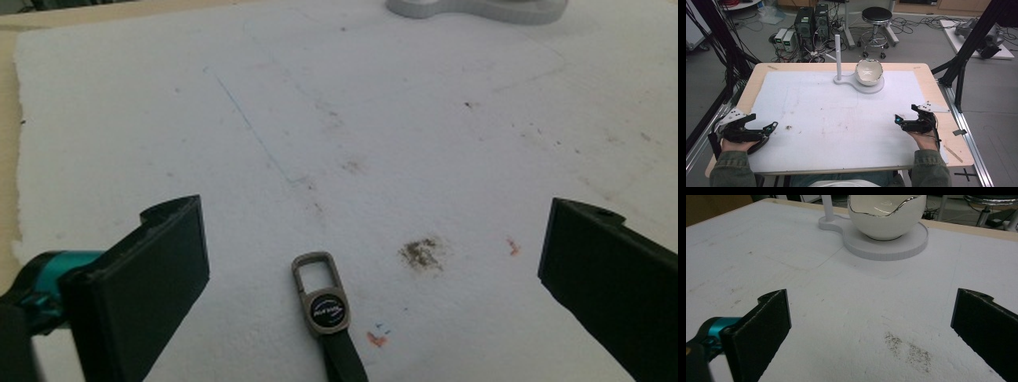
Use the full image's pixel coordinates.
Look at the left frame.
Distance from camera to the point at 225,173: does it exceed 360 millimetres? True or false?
false
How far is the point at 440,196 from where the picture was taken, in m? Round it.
approx. 0.22 metres
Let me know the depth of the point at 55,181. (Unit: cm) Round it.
approx. 20 centimetres
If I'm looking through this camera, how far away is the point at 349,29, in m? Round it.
approx. 0.36 metres
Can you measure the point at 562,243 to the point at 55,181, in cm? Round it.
approx. 24 centimetres
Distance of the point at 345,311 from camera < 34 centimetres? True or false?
true
